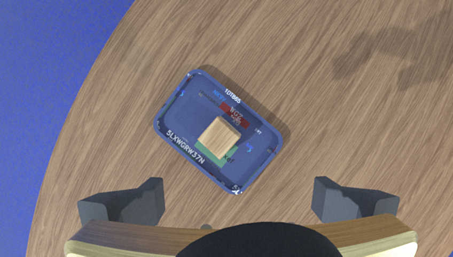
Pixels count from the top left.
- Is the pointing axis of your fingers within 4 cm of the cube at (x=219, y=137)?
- Yep.
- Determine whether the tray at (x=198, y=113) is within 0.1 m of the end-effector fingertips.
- Nope.
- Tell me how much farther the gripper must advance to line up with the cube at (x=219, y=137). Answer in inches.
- 4.5 in.
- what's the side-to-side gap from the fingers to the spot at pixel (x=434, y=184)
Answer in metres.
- 0.329 m right.
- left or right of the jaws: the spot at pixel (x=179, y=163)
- Left.
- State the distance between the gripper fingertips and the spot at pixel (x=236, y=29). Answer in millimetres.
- 217 mm.
